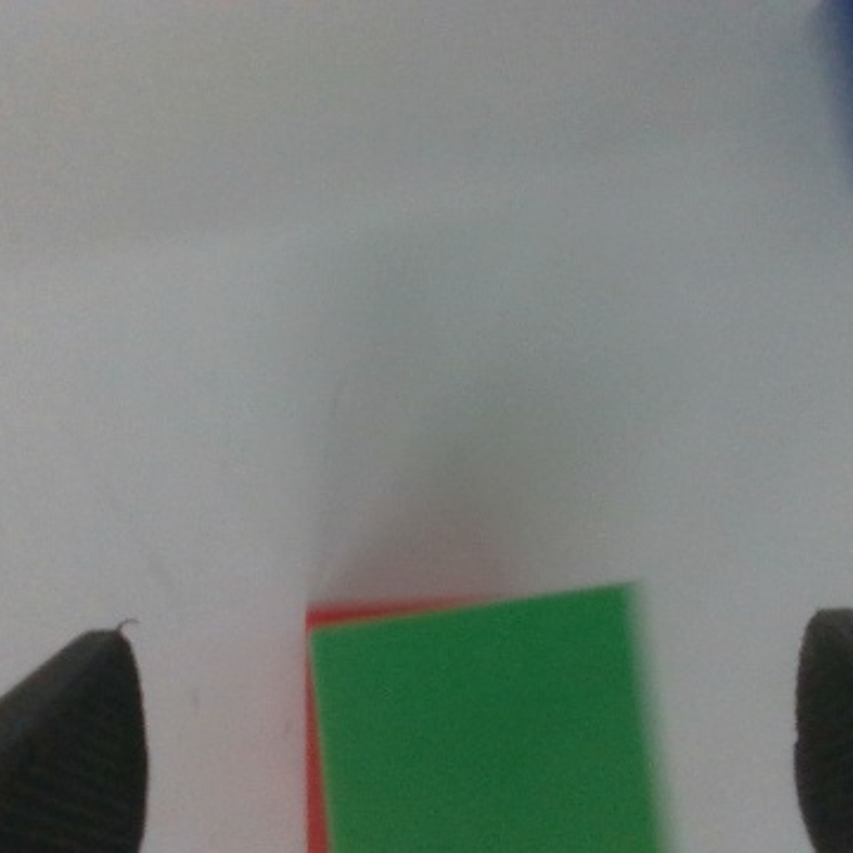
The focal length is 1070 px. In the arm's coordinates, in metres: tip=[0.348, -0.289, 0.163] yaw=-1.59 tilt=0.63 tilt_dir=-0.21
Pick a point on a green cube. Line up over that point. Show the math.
Green cube: pixel (484, 733)
Spot straight below the gripper: (430, 690)
Gap right in the picture ≈ 0.008 m
Gap up in the picture ≈ -0.007 m
Picture right, in the arm's axes = (cos(yaw), sin(yaw)) = (cos(-1.59), sin(-1.59)) = (-0.019, -1.000)
Picture up, in the arm's axes = (-sin(yaw), cos(yaw)) = (1.000, -0.019)
Move = gap right · picture right + gap up · picture up = 0.008 · (-0.019, -1.000) + (-0.007) · (1.000, -0.019) = (-0.007, -0.008) m
Target = tip + move = (0.348, -0.289) + (-0.007, -0.008) = (0.341, -0.297) m
Length of the move = √((-0.007)² + (-0.008)²) = 0.011 m
Already lined up (within 0.02 m)? 0.011 < 0.02, so yes
